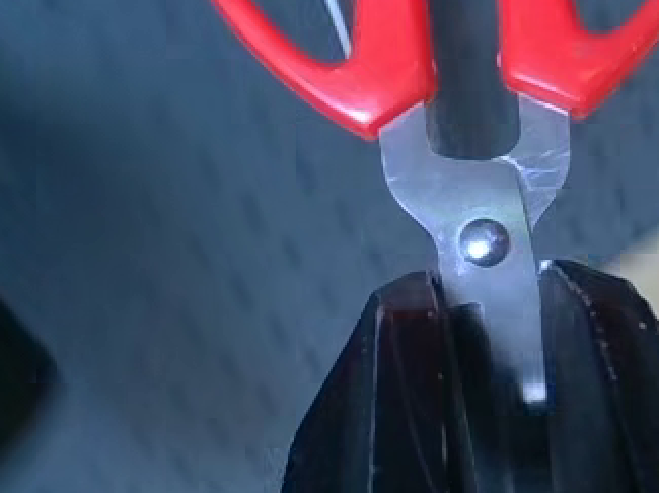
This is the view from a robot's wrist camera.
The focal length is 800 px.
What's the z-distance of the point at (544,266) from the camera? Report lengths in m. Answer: approximately 0.098 m
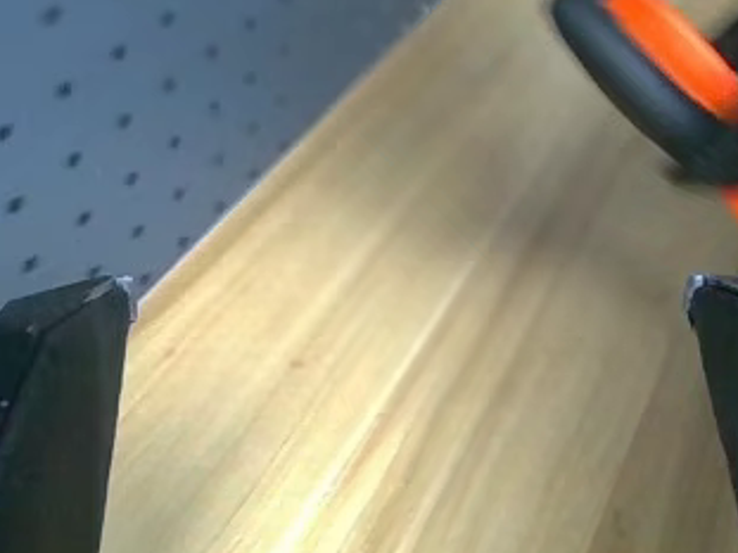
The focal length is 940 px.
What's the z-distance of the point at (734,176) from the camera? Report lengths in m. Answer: approximately 0.218 m
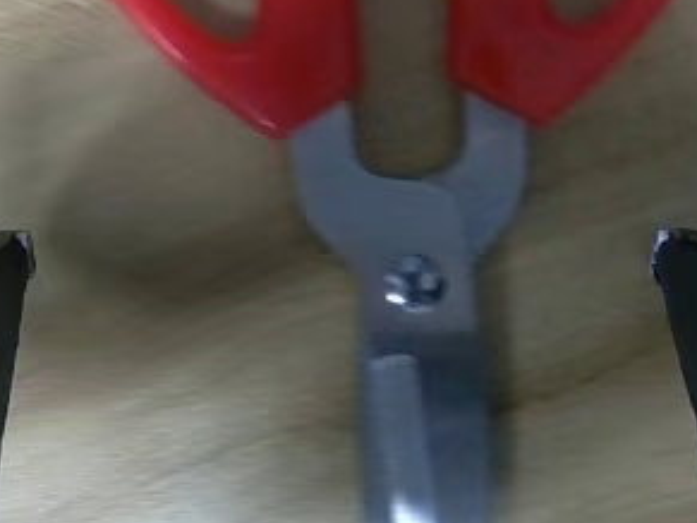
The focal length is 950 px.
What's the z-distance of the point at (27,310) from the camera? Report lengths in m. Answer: approximately 0.111 m
